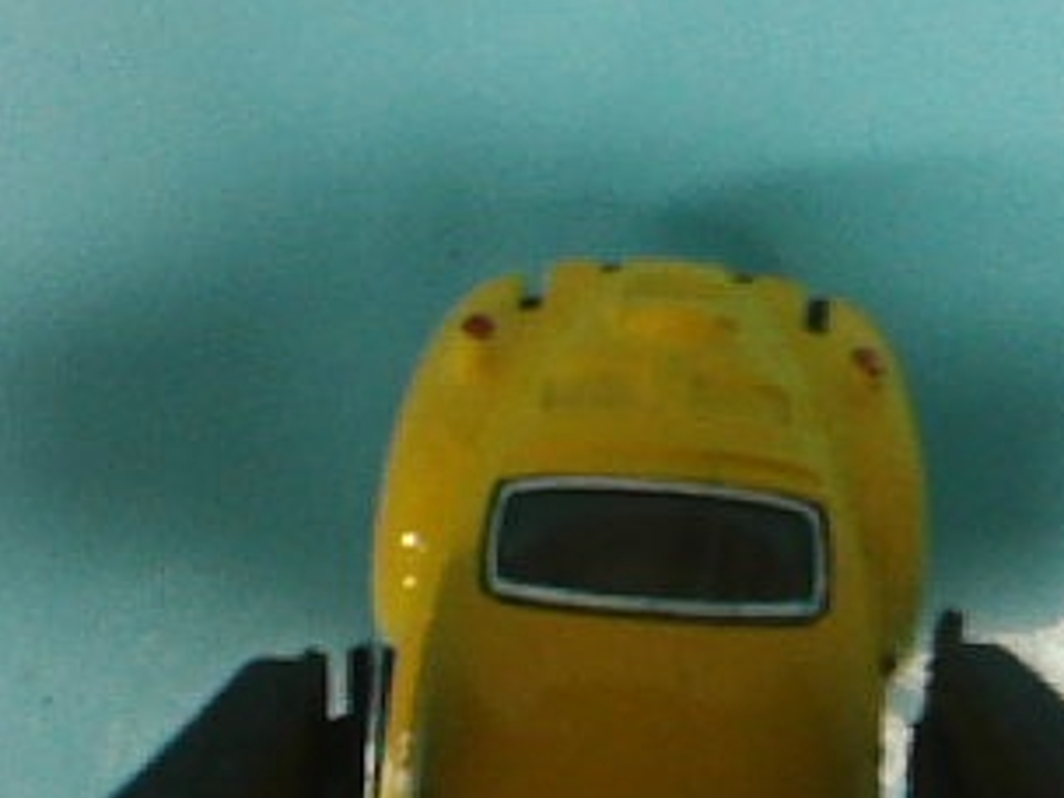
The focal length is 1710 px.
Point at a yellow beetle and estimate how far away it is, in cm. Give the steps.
Pixel: (649, 572)
Edges: (379, 761), (875, 794)
Size in the image = √((875 − 379)² + (794 − 761)²) = 497 px
Actual size ≈ 3.5 cm
Distance = focal length × actual size ÷ size in the image = 1710 × 3.5 ÷ 497 = 12.0 cm
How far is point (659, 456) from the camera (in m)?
0.128
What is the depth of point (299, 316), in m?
0.177
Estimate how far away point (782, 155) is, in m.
0.177
